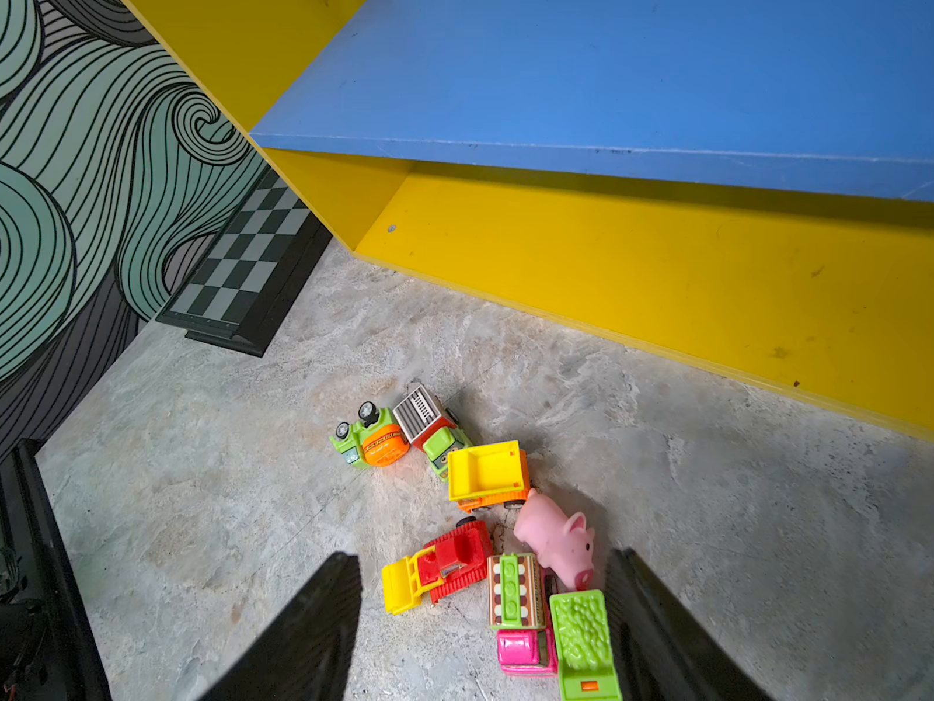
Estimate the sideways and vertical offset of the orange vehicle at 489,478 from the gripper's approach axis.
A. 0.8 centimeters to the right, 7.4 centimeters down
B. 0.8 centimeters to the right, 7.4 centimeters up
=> A
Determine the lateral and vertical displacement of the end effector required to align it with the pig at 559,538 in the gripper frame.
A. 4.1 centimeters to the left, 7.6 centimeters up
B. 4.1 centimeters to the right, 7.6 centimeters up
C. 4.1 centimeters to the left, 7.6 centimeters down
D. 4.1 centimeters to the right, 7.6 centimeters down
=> D
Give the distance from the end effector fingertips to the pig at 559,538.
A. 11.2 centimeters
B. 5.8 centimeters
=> A
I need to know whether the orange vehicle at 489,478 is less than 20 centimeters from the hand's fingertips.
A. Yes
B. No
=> A
